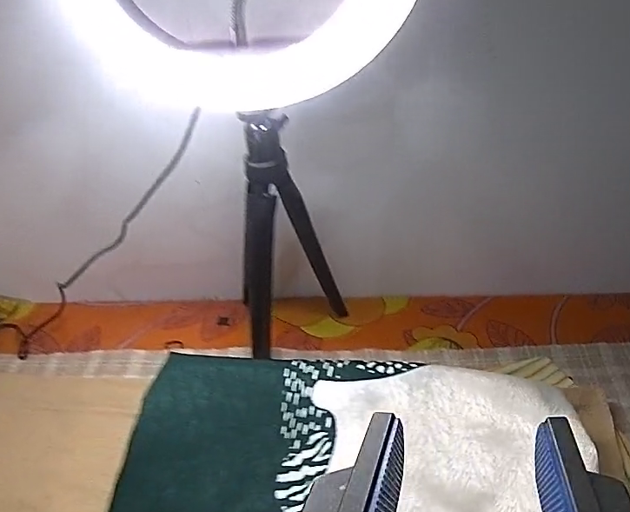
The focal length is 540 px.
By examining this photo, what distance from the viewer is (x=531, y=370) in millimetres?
424

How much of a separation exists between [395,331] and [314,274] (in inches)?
3.80

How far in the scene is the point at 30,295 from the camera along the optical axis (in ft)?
1.80

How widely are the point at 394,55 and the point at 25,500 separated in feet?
1.46

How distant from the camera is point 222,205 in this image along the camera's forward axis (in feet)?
1.54

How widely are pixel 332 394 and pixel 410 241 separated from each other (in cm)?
20.3

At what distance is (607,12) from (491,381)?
30.6cm

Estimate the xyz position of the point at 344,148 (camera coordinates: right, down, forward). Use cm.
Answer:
(2.3, -9.0, 44.4)

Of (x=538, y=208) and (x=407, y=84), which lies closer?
(x=407, y=84)

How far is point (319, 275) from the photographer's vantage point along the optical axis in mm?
484

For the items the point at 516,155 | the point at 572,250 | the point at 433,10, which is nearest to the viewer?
the point at 433,10

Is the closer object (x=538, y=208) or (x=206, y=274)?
(x=538, y=208)

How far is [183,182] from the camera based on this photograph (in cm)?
45.7

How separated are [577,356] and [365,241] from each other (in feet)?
0.73

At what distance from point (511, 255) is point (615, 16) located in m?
0.25

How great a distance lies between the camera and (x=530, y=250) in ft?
1.60

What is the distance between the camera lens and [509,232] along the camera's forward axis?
479 millimetres

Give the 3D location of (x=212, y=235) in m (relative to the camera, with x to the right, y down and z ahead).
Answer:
(-0.095, -0.020, 0.488)

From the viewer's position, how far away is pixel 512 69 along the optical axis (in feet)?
1.29

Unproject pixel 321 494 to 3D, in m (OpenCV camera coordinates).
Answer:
(-0.001, 0.041, 0.087)

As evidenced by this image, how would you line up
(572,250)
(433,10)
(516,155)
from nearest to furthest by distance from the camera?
(433,10)
(516,155)
(572,250)

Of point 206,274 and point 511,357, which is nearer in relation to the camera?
point 511,357

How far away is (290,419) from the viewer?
33.1 cm
